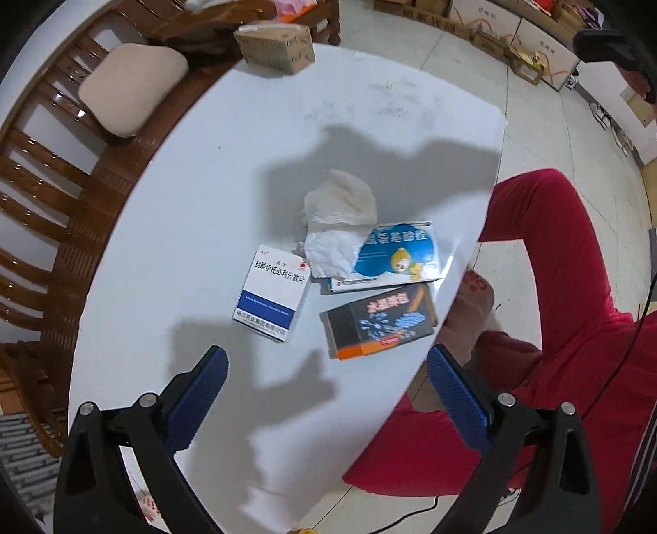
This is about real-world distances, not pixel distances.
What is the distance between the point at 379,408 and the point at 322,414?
0.061m

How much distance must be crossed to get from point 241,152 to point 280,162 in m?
0.062

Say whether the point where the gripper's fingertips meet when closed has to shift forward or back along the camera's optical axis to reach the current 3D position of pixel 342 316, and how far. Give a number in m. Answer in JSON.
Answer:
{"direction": "forward", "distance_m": 0.097}

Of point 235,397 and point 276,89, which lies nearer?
point 235,397

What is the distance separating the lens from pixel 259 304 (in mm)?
240

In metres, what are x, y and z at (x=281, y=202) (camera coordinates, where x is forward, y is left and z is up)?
(0.275, 0.051, 0.084)

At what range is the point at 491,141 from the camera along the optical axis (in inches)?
10.44

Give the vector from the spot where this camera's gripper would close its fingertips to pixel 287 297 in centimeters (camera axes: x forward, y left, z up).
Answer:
(10.7, 3.7, 1.4)

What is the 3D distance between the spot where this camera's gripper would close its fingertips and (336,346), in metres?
0.104

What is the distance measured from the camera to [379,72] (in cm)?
29.5

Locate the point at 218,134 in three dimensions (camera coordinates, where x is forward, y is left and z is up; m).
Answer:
(0.302, 0.159, 0.209)

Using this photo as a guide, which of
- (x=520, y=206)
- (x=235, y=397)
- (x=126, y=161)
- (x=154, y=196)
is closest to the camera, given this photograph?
(x=235, y=397)

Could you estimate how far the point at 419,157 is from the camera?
26.8 centimetres

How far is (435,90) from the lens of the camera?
0.927 feet

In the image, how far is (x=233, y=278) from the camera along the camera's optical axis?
267 mm

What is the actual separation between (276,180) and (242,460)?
345 mm

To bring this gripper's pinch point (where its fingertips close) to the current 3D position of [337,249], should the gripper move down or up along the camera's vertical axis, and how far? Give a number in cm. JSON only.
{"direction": "up", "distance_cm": 5.8}

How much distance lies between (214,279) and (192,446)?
0.746 ft

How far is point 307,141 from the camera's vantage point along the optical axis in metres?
0.284

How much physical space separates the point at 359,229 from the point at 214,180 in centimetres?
20.8

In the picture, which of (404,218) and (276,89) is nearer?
(404,218)

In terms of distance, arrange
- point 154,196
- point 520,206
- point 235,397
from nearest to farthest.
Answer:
point 235,397 < point 154,196 < point 520,206

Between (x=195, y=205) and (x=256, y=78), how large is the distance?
9.75 inches

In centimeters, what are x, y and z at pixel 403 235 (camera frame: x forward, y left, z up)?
(23.4, -7.5, 3.9)

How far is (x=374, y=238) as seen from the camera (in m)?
0.235

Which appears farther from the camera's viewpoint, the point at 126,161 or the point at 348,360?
the point at 126,161

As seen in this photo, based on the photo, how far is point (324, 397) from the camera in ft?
0.791
